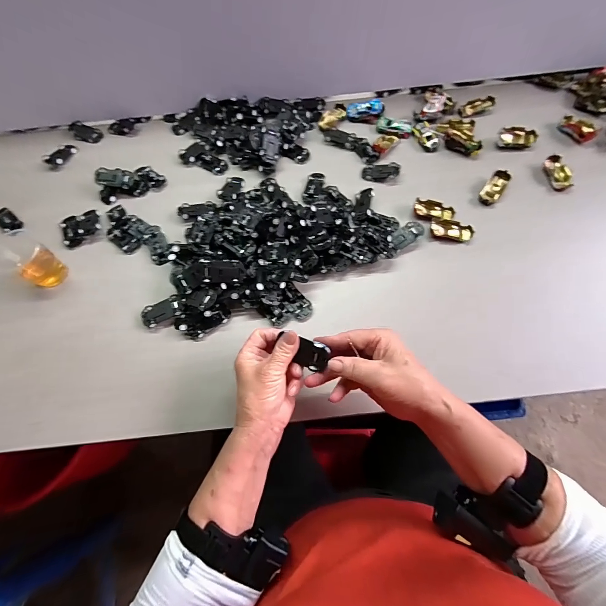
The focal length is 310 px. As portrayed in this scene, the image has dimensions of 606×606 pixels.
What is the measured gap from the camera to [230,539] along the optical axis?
11.48 inches

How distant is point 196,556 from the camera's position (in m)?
0.281

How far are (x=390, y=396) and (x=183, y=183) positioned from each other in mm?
492

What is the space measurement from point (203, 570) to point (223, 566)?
0.018 metres

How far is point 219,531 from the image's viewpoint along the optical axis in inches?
11.43

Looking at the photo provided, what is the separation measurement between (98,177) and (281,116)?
343mm

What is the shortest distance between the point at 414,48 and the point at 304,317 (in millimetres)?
1157

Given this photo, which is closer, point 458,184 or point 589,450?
point 458,184

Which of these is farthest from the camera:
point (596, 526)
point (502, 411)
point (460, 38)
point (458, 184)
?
point (460, 38)

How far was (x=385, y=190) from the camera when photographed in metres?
0.522

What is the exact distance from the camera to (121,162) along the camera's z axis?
22.77 inches

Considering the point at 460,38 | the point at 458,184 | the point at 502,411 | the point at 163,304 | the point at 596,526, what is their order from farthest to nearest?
1. the point at 460,38
2. the point at 502,411
3. the point at 458,184
4. the point at 163,304
5. the point at 596,526

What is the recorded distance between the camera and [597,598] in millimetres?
248

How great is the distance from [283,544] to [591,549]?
0.262 meters

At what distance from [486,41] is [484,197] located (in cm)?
82.4

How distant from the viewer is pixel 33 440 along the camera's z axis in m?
0.454

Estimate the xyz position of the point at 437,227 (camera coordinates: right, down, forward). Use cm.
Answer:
(20.7, -11.7, 48.1)

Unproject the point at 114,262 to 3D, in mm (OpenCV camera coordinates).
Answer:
(-297, -65, 485)

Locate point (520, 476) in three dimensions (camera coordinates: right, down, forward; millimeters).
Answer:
(195, 155, 283)

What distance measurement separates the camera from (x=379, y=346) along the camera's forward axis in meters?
0.318

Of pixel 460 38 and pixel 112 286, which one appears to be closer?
pixel 112 286

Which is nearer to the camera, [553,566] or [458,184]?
[553,566]

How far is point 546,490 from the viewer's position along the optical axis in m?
0.281
